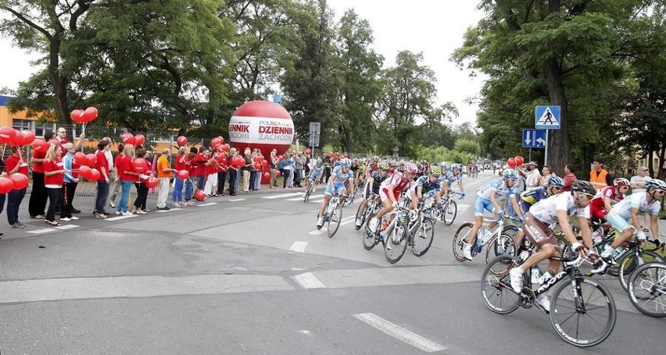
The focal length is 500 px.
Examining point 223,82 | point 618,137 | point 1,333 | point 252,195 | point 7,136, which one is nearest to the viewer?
point 1,333

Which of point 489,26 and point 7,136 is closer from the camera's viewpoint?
point 7,136

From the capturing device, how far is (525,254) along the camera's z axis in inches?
284

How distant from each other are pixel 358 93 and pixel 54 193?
145 feet

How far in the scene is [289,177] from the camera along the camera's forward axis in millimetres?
25172

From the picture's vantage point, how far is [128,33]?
23.2 metres

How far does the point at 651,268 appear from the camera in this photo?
607 centimetres

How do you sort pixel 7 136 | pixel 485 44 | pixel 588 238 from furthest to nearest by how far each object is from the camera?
pixel 485 44, pixel 7 136, pixel 588 238

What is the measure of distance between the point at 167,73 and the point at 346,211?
1652 cm

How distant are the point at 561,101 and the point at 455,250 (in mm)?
11996

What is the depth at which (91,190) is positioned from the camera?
1769 cm

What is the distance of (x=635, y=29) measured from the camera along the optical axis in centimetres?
1728

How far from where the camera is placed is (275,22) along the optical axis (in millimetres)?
37812

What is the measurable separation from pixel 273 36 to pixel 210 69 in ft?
33.1

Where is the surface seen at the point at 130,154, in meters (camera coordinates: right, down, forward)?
(-5.04, -0.57, 12.46)

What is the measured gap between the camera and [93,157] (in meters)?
11.6

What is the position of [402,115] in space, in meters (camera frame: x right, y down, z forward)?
(9.43, -8.43, 67.38)

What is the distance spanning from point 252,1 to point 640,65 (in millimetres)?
26415

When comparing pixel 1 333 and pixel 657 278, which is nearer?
pixel 1 333

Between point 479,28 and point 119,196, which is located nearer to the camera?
point 119,196

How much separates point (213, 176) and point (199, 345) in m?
14.2

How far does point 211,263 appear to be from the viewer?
7680 millimetres

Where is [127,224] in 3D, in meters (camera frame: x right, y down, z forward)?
(-4.59, 1.05, 11.15)
